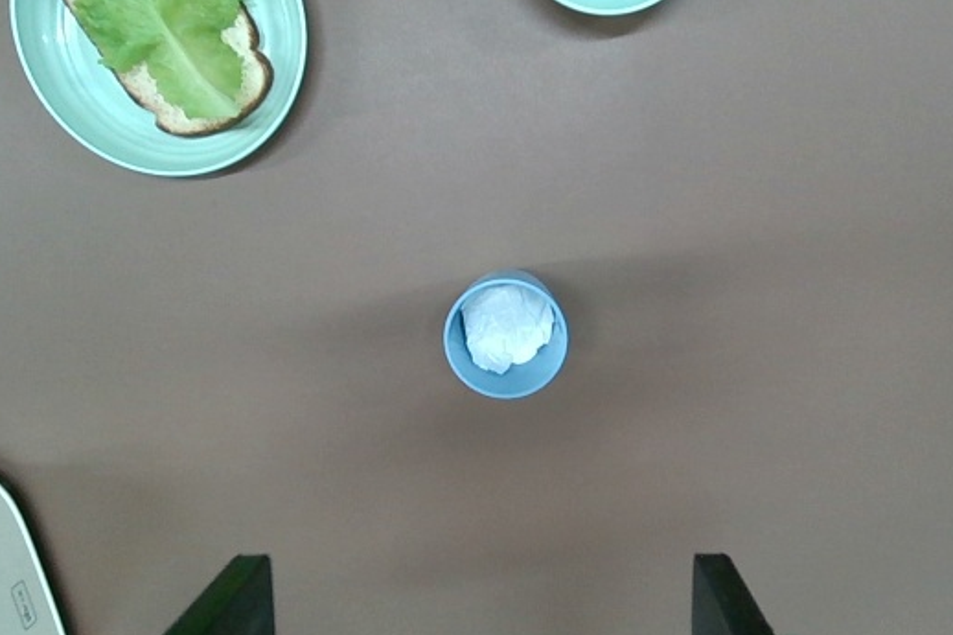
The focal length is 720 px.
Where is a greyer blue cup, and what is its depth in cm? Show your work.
Pixel: (530, 376)
Opposite edges: (472, 286), (540, 389)
Size in pixels = √((540 - 472)² + (389 - 286)²) = 123 px
True size ≈ 8.4 cm
Depth = focal length × true size / size in pixels = 720 × 8.4 / 123 = 49.2 cm
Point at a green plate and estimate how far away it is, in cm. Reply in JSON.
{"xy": [85, 98], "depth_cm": 50.5}
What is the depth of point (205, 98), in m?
0.487
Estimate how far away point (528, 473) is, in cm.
58.5
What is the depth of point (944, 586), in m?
0.614
